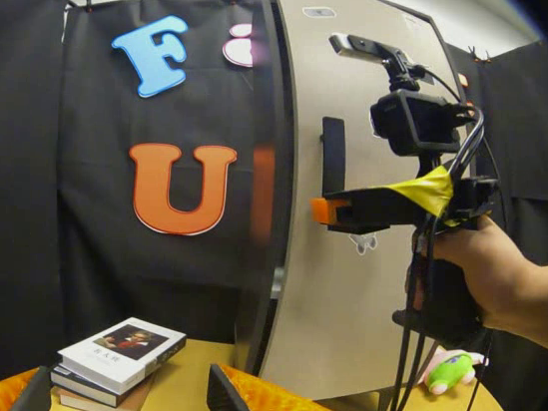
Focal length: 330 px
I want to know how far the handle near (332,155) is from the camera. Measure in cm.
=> 40.3 cm.
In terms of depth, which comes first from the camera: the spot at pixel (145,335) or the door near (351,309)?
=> The door near (351,309).
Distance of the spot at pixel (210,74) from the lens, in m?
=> 0.914 m.
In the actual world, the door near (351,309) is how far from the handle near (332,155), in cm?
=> 24.2 cm.
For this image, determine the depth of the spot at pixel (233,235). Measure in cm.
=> 87.9 cm.
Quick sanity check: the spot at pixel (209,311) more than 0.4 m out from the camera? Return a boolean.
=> True
